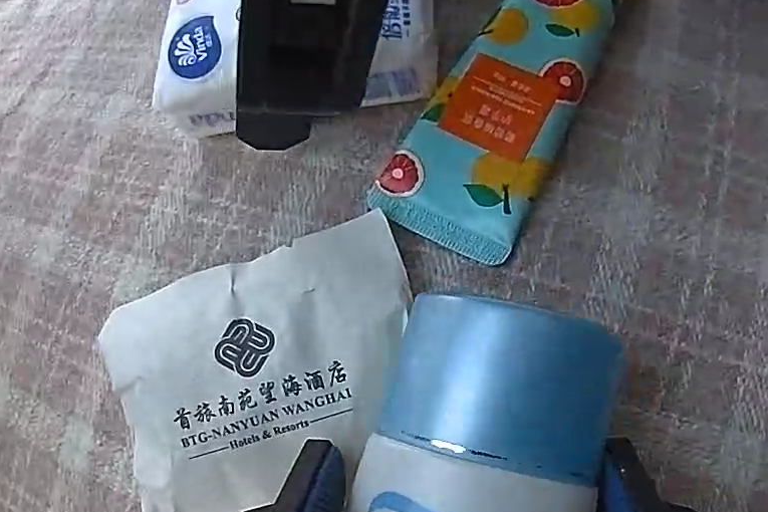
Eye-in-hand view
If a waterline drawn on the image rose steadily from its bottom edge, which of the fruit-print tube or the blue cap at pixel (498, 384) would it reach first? the blue cap
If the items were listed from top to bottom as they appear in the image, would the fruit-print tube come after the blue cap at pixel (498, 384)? no
